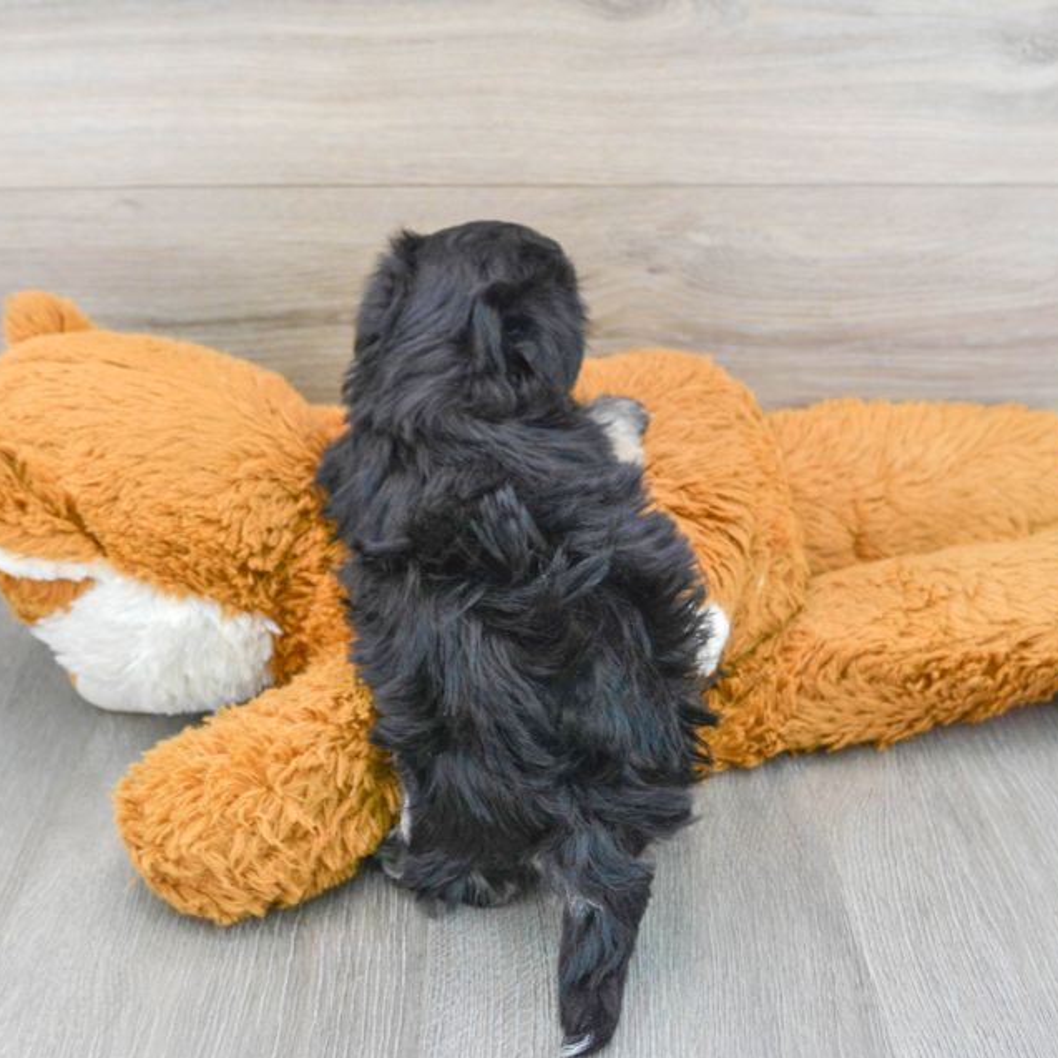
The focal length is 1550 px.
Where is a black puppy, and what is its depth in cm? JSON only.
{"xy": [515, 602], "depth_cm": 59.2}
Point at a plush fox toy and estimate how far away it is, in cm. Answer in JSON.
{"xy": [759, 502], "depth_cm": 70.0}
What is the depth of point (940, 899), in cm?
63.7
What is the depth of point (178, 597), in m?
0.68
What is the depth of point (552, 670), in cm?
59.1
